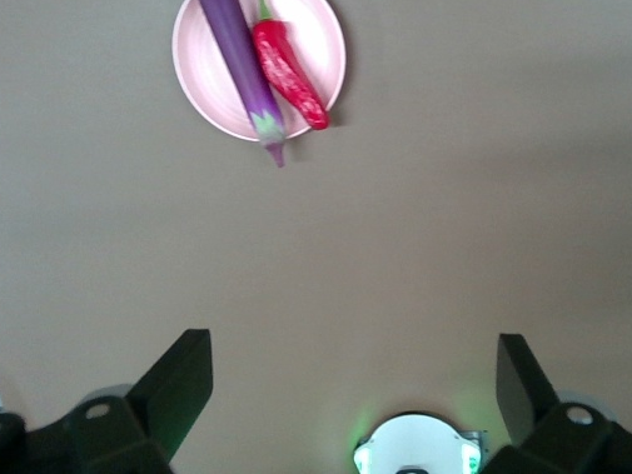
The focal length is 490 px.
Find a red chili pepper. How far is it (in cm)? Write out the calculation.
Position in the image: (283, 70)
Endpoints: (262, 65), (295, 53)
Apparent size = sqrt((295 - 262)^2 + (65 - 53)^2) = 35 px
True size: about 3.8 cm
Distance = focal length * true size / apparent size = 490 * 3.8 / 35 = 53.2 cm
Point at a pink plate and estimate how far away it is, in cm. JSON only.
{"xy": [297, 4], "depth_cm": 54.4}
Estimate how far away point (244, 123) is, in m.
0.583
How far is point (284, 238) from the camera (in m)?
0.639
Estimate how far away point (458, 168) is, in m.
0.597
